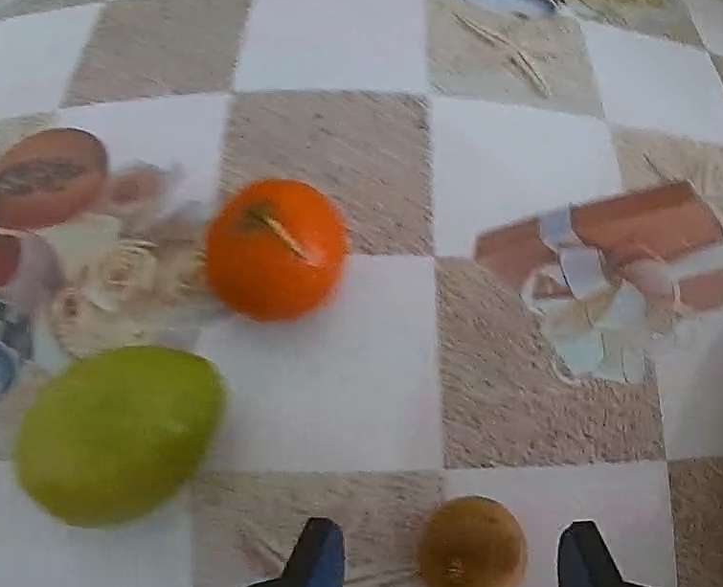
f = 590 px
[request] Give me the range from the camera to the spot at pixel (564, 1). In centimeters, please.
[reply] 22.9 cm
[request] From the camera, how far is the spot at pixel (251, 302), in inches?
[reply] 5.7 in
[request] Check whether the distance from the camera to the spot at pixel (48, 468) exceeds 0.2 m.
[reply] No
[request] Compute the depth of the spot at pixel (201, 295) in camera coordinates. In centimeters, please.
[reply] 16.4 cm
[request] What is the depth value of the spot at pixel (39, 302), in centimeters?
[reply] 16.2 cm
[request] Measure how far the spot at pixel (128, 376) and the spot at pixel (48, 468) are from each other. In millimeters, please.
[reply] 28 mm
